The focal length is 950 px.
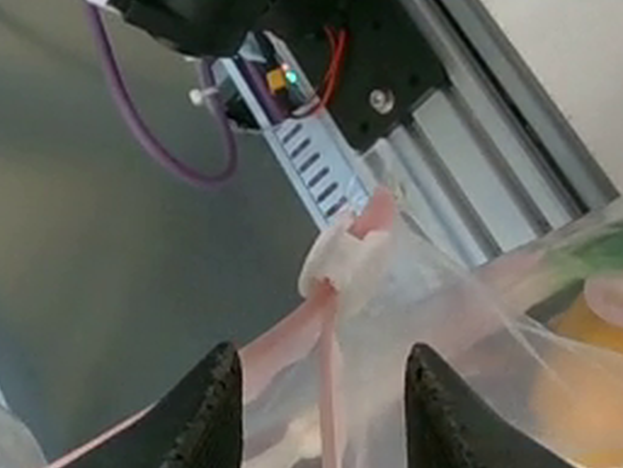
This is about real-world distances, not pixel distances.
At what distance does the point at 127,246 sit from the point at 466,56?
0.290m

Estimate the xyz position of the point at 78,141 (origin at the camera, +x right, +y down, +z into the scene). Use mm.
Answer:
(-172, -68, 706)

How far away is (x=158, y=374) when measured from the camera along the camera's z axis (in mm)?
665

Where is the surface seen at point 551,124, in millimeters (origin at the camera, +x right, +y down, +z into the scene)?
(124, -56, 491)

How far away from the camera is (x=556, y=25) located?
0.484 meters

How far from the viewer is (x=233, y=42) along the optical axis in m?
0.475

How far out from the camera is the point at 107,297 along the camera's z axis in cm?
69.4

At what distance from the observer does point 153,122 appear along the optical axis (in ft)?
2.166

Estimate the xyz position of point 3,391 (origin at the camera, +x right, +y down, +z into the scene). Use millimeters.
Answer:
(-251, 129, 773)

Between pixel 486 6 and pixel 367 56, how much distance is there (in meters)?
0.073

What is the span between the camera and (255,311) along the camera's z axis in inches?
24.01

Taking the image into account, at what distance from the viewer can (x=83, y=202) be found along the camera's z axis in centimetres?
70.7

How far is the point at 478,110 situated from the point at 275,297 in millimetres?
178

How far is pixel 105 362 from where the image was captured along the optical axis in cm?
69.8

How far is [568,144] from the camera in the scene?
48.5 centimetres
